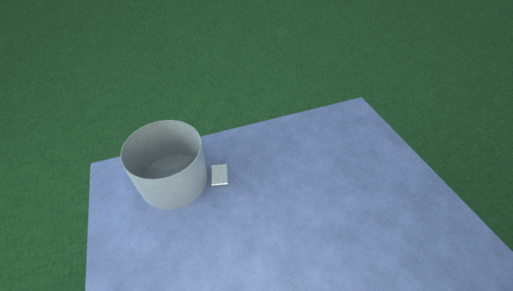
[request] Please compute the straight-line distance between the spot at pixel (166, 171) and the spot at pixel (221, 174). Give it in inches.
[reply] 5.6
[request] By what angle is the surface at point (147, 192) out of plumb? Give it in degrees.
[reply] 1
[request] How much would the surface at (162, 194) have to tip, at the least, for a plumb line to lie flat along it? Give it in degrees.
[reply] 1
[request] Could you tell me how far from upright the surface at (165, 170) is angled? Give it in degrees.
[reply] 90
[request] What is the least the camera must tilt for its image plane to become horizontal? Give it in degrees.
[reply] 41
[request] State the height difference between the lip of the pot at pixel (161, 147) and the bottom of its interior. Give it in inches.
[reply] 4.8
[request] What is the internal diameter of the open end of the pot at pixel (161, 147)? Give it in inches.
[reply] 6.5
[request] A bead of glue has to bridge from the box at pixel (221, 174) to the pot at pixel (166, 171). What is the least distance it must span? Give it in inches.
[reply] 0.5
